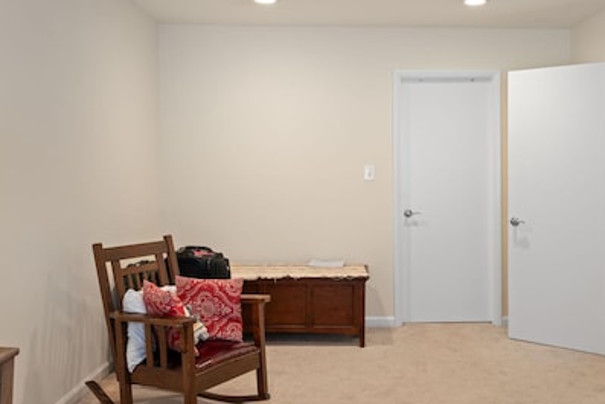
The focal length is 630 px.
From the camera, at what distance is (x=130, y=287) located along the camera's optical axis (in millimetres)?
3485

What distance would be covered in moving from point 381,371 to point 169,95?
8.84 feet

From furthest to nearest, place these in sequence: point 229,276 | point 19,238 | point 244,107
point 244,107
point 229,276
point 19,238

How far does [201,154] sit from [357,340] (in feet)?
6.22

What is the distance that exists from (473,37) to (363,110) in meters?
1.07

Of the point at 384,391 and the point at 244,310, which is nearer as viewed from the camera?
the point at 384,391

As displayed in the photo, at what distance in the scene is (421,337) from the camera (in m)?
4.75

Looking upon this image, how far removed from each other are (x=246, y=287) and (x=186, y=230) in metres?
0.78

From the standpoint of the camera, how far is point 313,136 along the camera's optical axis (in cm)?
504

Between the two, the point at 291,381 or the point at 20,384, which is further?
the point at 291,381

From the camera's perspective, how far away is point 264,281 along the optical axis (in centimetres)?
463

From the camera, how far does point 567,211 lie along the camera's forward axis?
4309 mm

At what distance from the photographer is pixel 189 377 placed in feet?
9.78

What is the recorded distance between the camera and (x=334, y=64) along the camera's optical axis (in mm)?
4995

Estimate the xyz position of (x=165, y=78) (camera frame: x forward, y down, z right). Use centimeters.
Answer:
(507, -98, -108)

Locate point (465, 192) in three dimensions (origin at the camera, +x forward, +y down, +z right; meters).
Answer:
(5.10, -0.08, 1.35)

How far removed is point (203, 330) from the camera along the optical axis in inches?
132

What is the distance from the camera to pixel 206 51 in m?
5.03

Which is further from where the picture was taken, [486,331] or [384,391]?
[486,331]

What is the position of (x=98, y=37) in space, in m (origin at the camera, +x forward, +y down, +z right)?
(3.86, -0.99, -1.21)

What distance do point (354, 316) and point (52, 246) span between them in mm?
2152

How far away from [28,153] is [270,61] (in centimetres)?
237

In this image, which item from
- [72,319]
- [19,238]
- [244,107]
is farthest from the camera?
[244,107]
